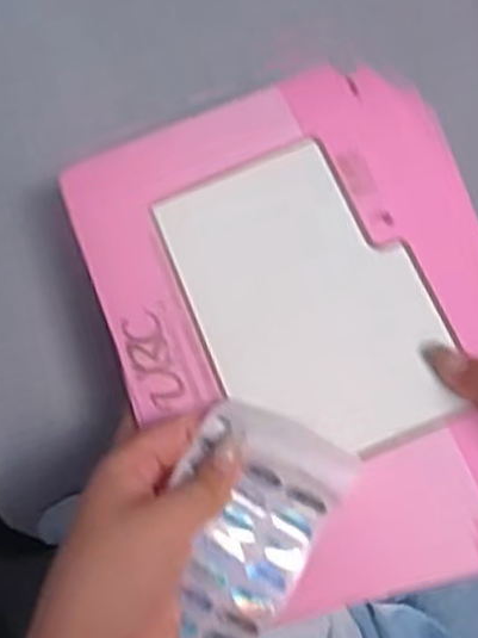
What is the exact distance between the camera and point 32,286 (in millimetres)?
526

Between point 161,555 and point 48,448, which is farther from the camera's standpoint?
point 48,448

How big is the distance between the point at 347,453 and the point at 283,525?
0.042 meters

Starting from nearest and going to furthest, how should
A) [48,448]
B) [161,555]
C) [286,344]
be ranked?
[161,555] → [286,344] → [48,448]

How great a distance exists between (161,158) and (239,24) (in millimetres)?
139

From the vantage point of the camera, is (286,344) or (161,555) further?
(286,344)

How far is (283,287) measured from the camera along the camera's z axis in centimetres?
45.1

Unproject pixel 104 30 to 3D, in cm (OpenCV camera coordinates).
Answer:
(-8.7, -18.7, 58.6)

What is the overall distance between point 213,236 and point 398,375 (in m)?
0.112

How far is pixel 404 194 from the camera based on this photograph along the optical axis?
451 millimetres

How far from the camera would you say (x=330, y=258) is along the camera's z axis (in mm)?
451

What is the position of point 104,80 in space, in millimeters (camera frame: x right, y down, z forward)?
(-85, -150, 573)

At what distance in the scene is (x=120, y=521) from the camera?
37.2cm

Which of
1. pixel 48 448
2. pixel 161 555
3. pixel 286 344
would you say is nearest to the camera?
pixel 161 555

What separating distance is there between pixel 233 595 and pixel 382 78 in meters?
0.263

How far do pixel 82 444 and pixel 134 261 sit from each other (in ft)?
0.364

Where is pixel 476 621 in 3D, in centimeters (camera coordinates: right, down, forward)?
(11.7, 14.9, 48.1)

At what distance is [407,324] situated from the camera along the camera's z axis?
1.432 ft

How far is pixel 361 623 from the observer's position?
49.1 cm

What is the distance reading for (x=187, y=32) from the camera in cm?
57.3

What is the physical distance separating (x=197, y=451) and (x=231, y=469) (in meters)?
0.018

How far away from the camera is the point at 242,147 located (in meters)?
0.475
